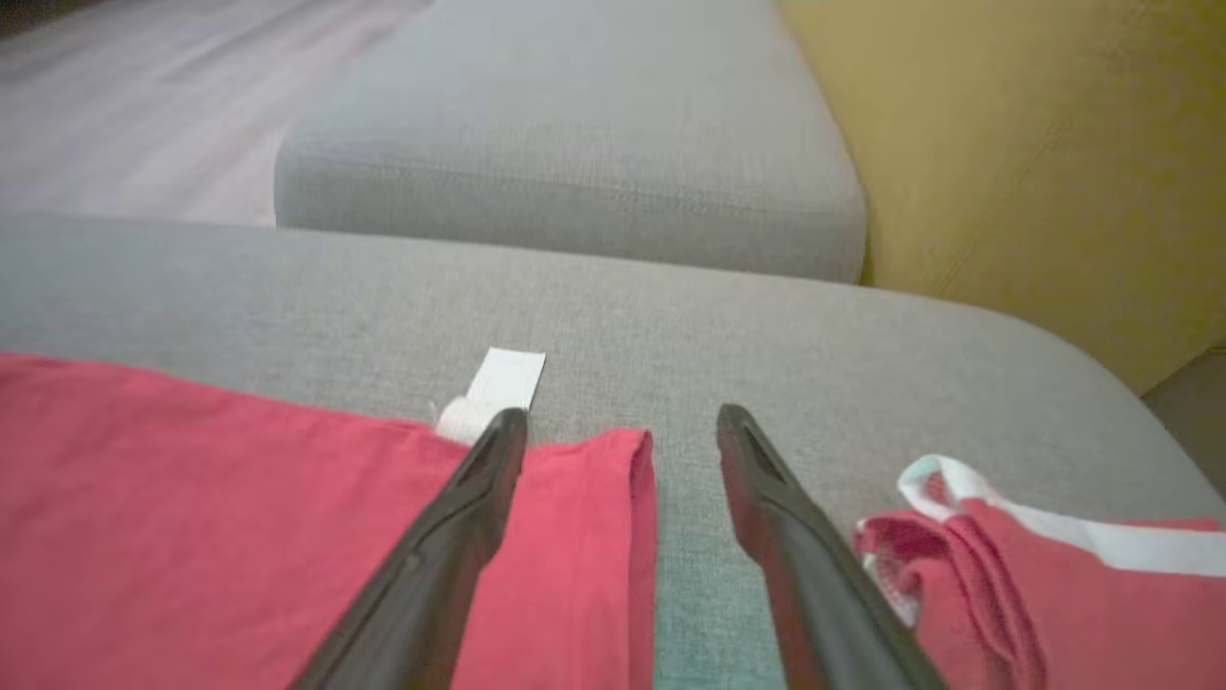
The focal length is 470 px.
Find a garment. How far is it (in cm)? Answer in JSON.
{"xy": [211, 506], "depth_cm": 14.6}
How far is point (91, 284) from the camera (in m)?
0.222
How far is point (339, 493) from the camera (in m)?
0.152
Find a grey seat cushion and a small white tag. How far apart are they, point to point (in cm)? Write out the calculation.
Grey seat cushion: pixel (606, 127), depth ≈ 40.6 cm
Small white tag: pixel (509, 375), depth ≈ 20.1 cm
Difference across the image ≈ 22.1 cm
Depth difference = 40.6 - 20.1 = 20.5 cm
Total distance = sqrt(difference across the image^2 + depth difference^2) = sqrt(22.1^2 + 20.5^2) = 30.1 cm
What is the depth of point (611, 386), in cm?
20.3
